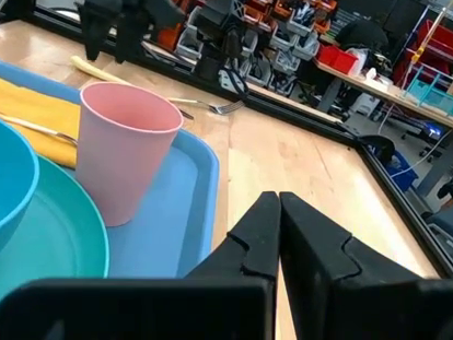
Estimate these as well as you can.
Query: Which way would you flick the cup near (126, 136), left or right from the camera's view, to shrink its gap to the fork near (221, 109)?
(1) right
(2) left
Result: 1
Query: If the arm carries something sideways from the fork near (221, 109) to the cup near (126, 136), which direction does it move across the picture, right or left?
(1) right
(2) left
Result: 2
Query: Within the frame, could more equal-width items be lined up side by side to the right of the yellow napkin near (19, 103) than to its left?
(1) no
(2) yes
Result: 2
